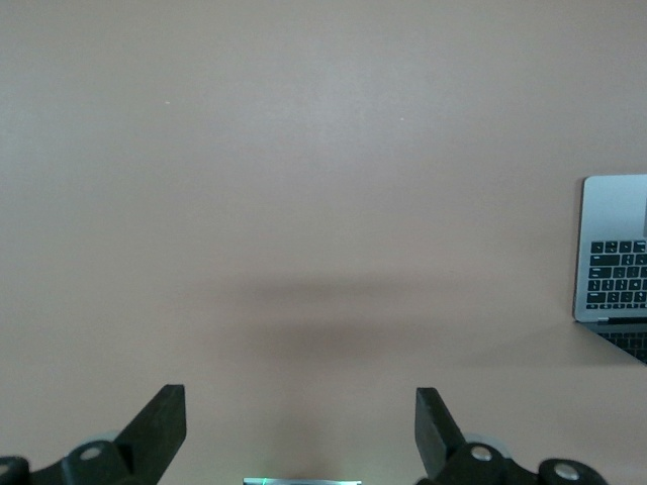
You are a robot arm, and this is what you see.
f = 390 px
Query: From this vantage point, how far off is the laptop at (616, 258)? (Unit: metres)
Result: approximately 0.554 metres
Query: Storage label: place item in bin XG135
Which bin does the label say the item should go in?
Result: The item should go in bin XG135.
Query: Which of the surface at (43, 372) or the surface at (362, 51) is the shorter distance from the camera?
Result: the surface at (362, 51)
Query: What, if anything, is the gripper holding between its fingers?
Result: Nothing that can be seen
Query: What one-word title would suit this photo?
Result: Emptiness
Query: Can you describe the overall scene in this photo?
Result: The view looks onto a plain, pale beige-grey surface that is mostly empty. Part of a silver laptop with black keys shows at the right edge. Two dark gripper fingers reach in from the bottom, with a soft shadow between them.
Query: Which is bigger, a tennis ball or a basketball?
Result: A basketball
